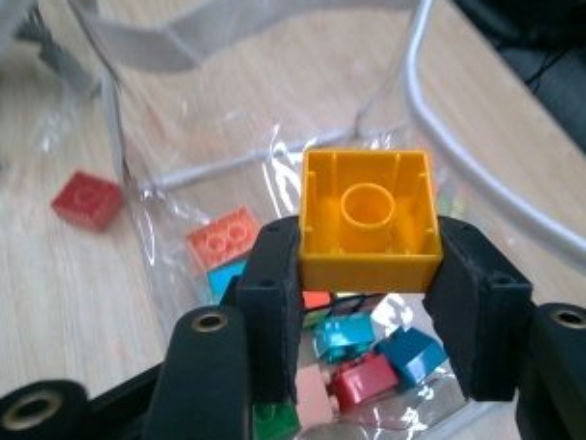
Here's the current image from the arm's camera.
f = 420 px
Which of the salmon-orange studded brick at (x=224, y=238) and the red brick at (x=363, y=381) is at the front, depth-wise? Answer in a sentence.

Between the salmon-orange studded brick at (x=224, y=238) and the red brick at (x=363, y=381), the one more in the foreground is the red brick.

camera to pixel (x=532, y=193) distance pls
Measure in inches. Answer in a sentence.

Relative to the camera, pixel (x=532, y=193) sits at a depth of 14.3 in.

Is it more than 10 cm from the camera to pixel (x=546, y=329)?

no

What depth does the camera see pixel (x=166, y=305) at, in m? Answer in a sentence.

Relative to the camera, pixel (x=166, y=305) sits at a depth of 0.286 m.

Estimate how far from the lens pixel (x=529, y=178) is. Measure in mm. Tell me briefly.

The camera is separated from pixel (x=529, y=178) by 371 mm.

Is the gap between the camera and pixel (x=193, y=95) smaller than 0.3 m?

no

